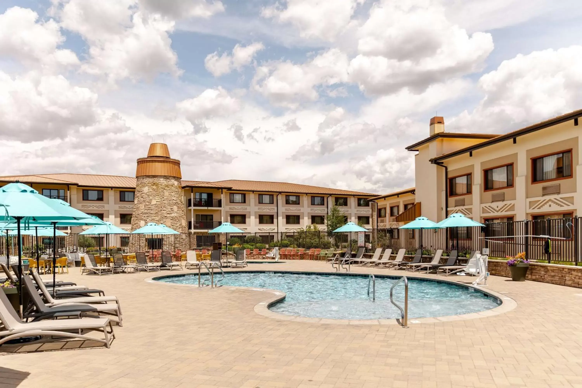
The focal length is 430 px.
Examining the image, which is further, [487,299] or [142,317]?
[487,299]

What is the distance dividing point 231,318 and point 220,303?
1.89 m

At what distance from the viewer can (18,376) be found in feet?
16.1

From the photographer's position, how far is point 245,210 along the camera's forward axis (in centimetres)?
5116

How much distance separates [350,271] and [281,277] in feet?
10.3

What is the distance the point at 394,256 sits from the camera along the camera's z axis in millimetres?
23328

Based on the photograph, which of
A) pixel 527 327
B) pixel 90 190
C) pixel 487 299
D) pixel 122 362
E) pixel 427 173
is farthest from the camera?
pixel 90 190

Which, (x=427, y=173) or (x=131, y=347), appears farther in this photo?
(x=427, y=173)

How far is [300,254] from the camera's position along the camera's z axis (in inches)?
1121

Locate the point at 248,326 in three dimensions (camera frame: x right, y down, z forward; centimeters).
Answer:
(-77, 238, 765)

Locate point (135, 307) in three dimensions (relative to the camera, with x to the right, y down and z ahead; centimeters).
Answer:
(-358, 262, 977)

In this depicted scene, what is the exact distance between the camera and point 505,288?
41.5 ft

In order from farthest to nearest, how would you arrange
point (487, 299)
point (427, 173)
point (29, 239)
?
1. point (29, 239)
2. point (427, 173)
3. point (487, 299)

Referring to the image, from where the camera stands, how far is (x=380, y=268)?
70.8 feet

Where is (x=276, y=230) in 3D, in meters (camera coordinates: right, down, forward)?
(-1.73, 4.49, 51.66)

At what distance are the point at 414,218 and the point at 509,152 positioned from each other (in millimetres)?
9641

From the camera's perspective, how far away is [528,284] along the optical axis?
44.9ft

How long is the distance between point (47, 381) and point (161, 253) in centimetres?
2102

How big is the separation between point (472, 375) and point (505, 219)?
19845 millimetres

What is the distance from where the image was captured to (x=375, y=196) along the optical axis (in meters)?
58.8

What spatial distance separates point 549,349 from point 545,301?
492 centimetres

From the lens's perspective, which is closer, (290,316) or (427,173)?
(290,316)

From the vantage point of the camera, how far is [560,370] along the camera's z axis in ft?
16.7
